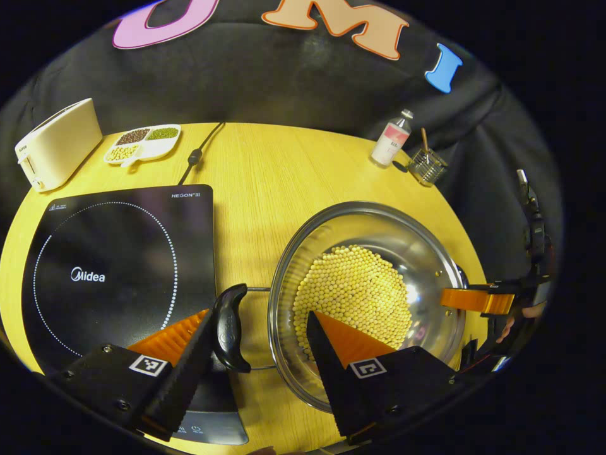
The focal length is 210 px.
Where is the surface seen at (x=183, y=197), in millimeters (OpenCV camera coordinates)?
(-125, -38, 184)

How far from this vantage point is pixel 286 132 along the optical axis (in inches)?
16.84

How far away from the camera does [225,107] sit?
1.198ft

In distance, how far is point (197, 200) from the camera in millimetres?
189

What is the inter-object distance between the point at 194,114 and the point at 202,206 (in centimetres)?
35.1

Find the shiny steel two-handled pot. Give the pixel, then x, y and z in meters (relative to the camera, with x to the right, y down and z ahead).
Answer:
(431,265), at (0.181, 0.056, 0.235)

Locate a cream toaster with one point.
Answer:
(56, 142)

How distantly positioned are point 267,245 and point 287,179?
14.4cm

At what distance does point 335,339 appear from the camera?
101mm

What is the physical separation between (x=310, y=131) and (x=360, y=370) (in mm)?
531

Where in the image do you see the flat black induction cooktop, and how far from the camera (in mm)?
(111, 265), 114 mm

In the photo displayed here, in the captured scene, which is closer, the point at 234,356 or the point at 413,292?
the point at 234,356

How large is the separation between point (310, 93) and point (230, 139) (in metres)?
0.236

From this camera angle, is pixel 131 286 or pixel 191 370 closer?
pixel 191 370

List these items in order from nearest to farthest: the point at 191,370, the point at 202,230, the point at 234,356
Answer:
the point at 191,370 → the point at 234,356 → the point at 202,230

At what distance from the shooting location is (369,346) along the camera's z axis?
9.1 centimetres

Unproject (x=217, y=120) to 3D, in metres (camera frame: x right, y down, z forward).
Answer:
(-0.189, -0.295, 0.388)

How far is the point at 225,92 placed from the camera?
1.076 feet

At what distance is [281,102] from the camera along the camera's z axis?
1.291 ft

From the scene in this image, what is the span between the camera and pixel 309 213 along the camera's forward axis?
288 mm
